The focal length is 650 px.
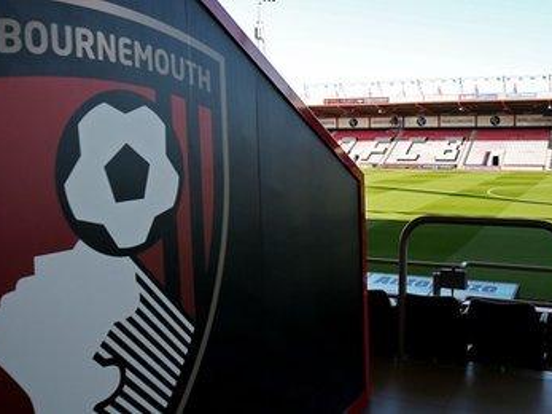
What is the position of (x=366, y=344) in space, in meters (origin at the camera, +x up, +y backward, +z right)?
(-0.86, -4.03, 0.57)

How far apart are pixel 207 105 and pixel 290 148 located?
701 millimetres

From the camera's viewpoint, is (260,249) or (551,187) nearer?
(260,249)

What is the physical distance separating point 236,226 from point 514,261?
10394mm

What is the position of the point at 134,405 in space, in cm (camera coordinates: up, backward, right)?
(-61, -204, -43)

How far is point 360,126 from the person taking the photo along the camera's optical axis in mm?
55299

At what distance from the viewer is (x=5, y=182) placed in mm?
1555

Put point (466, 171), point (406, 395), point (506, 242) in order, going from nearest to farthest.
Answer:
point (406, 395)
point (506, 242)
point (466, 171)

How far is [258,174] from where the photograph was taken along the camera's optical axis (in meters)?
2.70

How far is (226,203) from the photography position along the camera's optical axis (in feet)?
8.12

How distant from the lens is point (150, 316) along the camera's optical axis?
212 cm

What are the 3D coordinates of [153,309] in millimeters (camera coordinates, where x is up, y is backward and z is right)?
(-330, -2125, -391)

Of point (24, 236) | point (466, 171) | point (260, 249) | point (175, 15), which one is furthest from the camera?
point (466, 171)

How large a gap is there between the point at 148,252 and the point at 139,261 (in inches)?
2.2

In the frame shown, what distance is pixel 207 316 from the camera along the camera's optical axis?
7.88 ft

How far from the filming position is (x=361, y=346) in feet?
13.0

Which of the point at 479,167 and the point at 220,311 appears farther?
the point at 479,167

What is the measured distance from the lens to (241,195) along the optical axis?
8.43ft

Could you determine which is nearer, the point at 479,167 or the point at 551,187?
the point at 551,187

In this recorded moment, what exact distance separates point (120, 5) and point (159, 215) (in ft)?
2.12

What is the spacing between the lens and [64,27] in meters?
1.73

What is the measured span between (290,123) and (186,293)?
104 centimetres

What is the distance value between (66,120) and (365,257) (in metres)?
2.49
